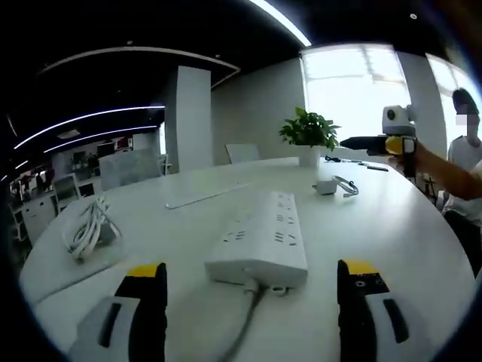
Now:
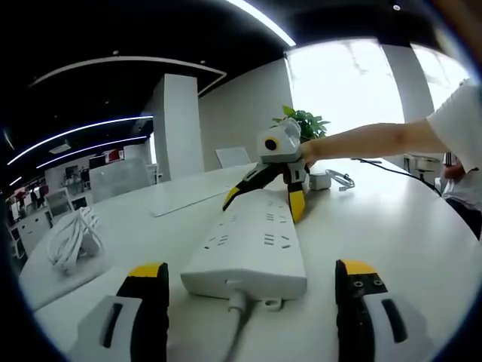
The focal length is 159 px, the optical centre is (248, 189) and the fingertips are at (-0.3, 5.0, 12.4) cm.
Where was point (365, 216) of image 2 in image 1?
[367, 221]
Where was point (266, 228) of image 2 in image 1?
[277, 227]
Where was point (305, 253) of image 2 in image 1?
[308, 251]
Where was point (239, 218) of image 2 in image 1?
[254, 216]
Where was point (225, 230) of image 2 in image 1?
[242, 227]
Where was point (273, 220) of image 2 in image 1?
[282, 221]
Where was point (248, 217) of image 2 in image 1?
[261, 216]
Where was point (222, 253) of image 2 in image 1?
[240, 246]
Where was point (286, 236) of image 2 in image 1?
[293, 235]
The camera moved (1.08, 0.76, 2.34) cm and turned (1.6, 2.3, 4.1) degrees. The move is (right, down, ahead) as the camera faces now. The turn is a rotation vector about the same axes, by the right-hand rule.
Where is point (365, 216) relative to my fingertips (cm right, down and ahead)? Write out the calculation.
Match in image 1: (367, 221)
Lens distortion: too large to triangulate
Depth: about 18.4 cm
Right of the camera: about 17.2 cm
Down from the camera: about 4.0 cm
Offset = (right, down, depth) - fingertips = (17.2, 4.0, 18.4) - (-0.3, 5.0, 12.4) = (17.5, -1.0, 6.0) cm
Is that point where the fingertips would close? no
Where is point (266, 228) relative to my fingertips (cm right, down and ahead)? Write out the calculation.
Match in image 1: (277, 227)
Lens distortion: small
With the camera's turn undone = (277, 227) rotated by (-1.6, -2.3, -4.1) degrees = (273, 229)
Parallax in x = 273 - 266 = 7 px, too small to triangulate
Depth: about 14.1 cm
Right of the camera = (x - centre x) * depth / focal length = (266 - 248) * 14.1 / 159 = 1.6 cm
Down from the camera = (y - centre y) * depth / focal length = (228 - 189) * 14.1 / 159 = 3.5 cm
Offset = (right, down, depth) - fingertips = (1.6, 3.5, 14.1) - (-0.3, 5.0, 12.4) = (1.9, -1.5, 1.7) cm
Is that point where the fingertips would close? no
